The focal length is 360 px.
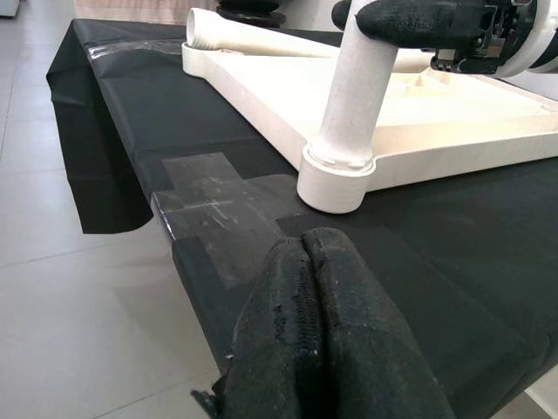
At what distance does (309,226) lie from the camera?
9.84 inches

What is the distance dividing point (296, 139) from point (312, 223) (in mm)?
83

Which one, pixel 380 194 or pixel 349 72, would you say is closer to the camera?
pixel 349 72

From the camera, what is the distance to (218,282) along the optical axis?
19.8 centimetres

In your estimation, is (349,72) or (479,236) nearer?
(349,72)

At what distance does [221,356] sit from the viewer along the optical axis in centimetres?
17.5

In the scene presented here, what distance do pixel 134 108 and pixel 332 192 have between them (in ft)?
0.78

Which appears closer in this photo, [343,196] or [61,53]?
[343,196]

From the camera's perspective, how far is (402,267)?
233mm

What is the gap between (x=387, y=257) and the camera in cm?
23.8

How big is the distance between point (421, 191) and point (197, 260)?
0.687 ft

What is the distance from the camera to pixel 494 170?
0.38m

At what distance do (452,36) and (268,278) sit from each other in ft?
0.60

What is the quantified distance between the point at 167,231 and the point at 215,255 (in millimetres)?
39

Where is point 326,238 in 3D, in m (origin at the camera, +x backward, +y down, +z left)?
(-0.084, 0.006, -0.010)

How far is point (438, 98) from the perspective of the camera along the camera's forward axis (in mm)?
502

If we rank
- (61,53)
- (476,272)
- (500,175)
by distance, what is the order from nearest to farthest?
(476,272), (500,175), (61,53)

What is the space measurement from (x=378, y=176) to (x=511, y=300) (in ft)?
0.41

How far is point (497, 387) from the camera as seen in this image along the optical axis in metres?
0.19

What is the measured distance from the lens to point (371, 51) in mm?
205

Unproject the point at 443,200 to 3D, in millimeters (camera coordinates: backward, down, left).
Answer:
(-312, -10, -139)

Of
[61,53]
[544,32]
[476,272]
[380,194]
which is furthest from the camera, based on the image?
[61,53]

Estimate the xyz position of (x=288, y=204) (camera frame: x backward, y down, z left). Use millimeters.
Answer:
(-269, -6, -3)
